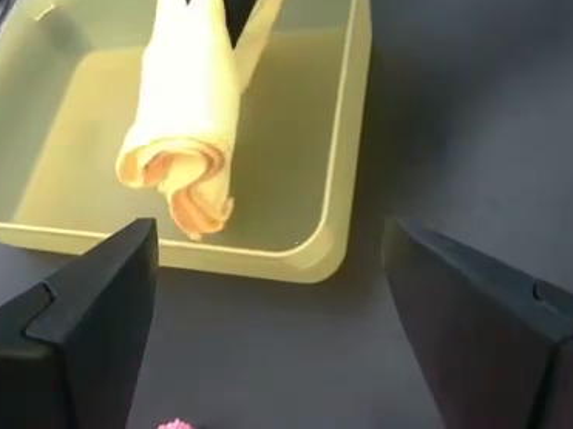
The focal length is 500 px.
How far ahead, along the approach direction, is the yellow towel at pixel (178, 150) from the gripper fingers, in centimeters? 8.1 centimeters.
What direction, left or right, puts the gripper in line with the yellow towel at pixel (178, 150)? Left for the yellow towel at pixel (178, 150).
